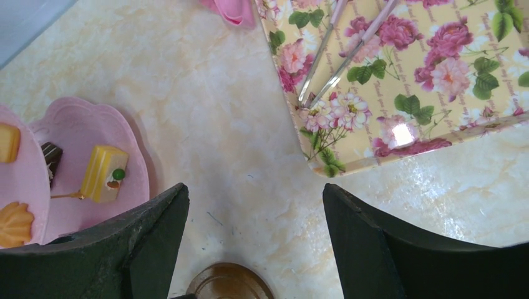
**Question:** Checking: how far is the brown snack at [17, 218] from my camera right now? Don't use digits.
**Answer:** Twenty-five centimetres

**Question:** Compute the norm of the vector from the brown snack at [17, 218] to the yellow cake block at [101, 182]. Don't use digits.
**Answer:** Nine centimetres

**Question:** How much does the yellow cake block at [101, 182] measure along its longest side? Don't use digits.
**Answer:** Seven centimetres

